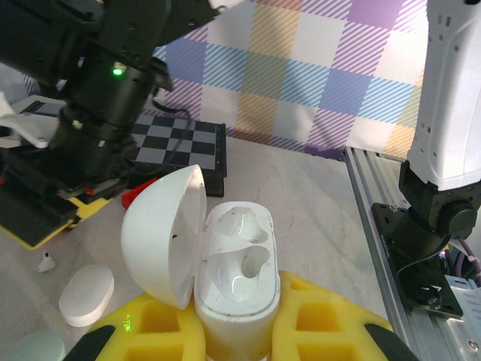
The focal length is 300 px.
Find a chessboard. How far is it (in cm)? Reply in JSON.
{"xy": [155, 133], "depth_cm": 52.0}
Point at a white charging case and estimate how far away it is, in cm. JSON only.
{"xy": [177, 251], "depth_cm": 7.3}
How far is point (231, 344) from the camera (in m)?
0.066
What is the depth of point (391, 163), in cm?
65.4
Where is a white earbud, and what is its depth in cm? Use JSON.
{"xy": [47, 263], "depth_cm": 32.2}
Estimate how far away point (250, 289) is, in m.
0.069
